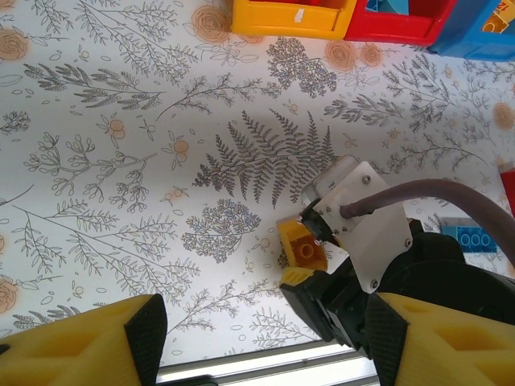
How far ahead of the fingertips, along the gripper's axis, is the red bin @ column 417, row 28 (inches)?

Approx. 12.6 inches.

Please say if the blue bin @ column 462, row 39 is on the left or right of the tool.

Right, I think.

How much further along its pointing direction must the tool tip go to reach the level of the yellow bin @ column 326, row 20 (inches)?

Approximately 11.1 inches.

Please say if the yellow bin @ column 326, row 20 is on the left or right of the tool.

Confirmed: right.

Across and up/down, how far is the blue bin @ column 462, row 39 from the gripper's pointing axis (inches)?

To center the blue bin @ column 462, row 39 on the tool axis, the gripper moves 8.6 inches to the right and 3.0 inches up.

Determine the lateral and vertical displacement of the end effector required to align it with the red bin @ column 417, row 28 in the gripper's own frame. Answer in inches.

To center the red bin @ column 417, row 28 on the tool axis, the gripper moves 6.7 inches to the right and 3.4 inches up.

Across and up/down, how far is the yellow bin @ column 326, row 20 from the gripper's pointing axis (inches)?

The gripper should go 2.5 inches to the right and 3.6 inches up.

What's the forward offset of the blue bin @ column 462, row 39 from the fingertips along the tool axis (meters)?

Around 0.313 meters forward.

